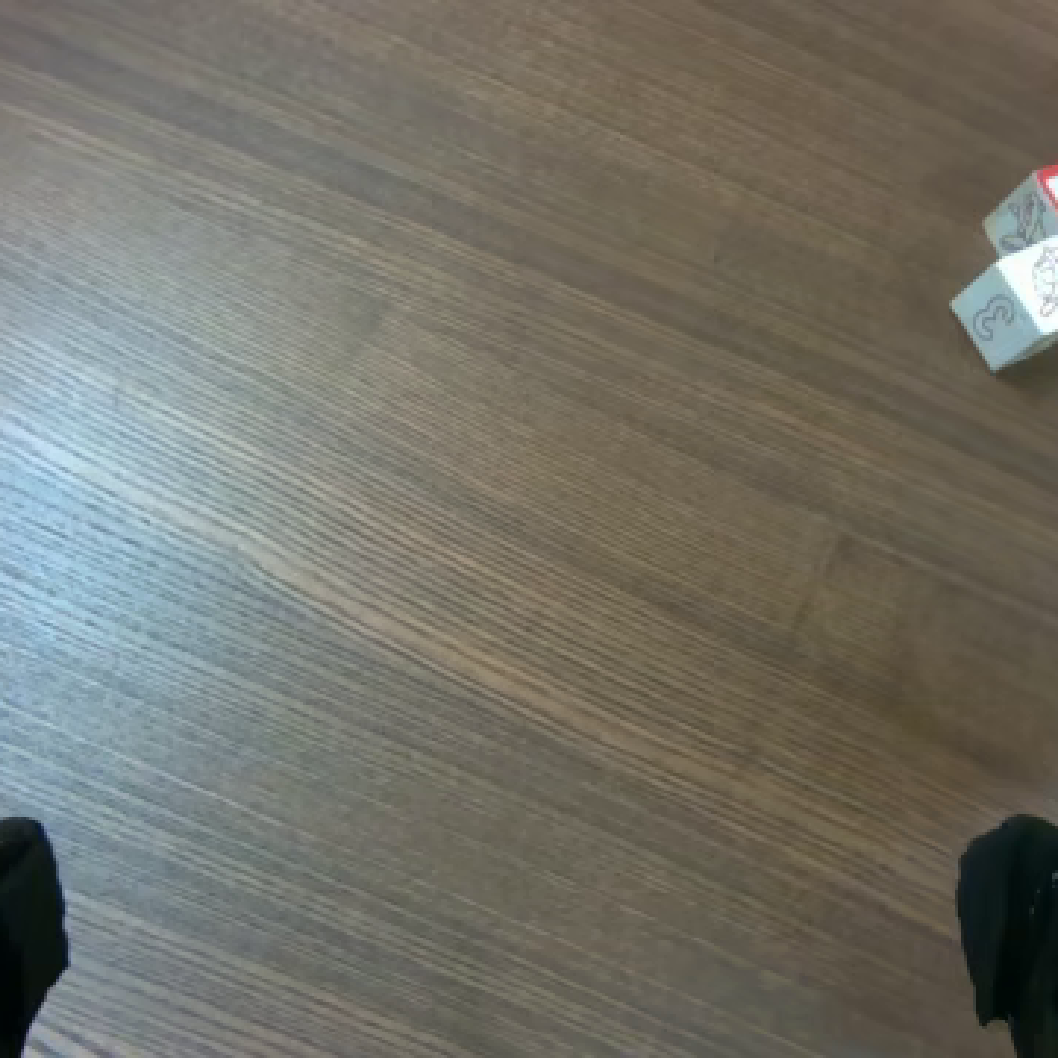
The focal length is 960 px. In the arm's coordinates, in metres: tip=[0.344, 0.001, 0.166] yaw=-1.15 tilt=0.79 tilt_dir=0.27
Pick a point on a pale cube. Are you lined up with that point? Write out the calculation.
Pale cube: at (1033, 298)
Where the gripper would land if lowered vertically: (424, 854)
Gap right in the image ≈ 0.190 m
Gap up in the image ≈ 0.176 m
Image right, in the arm's axes = (cos(yaw), sin(yaw)) = (cos(-1.15), sin(-1.15)) = (0.408, -0.913)
Image up, in the arm's axes = (-sin(yaw), cos(yaw)) = (0.913, 0.408)
Move = gap right × image right + gap up × image up = 0.190 × (0.408, -0.913) + 0.176 × (0.913, 0.408) = (0.238, -0.102) m
Goal = tip + move = (0.344, 0.001) + (0.238, -0.102) = (0.582, -0.101) m
Length of the move = √(0.238² + (-0.102)²) = 0.259 m
Lined up (within 0.02 m)? 0.259 ≥ 0.02, so no
